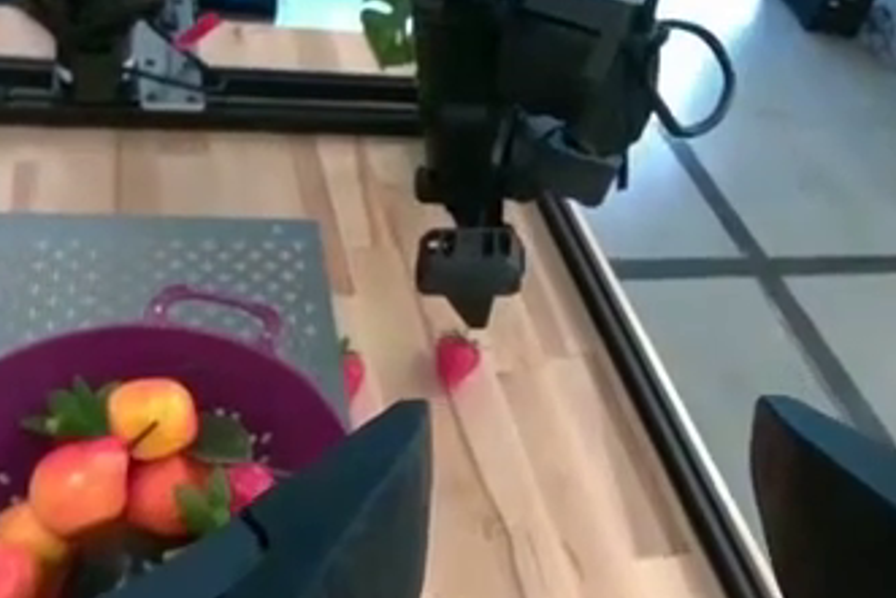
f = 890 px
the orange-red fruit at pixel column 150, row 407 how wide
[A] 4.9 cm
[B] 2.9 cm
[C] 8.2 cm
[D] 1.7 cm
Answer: B
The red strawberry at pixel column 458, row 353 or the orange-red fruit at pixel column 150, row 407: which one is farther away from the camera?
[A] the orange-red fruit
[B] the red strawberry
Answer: B
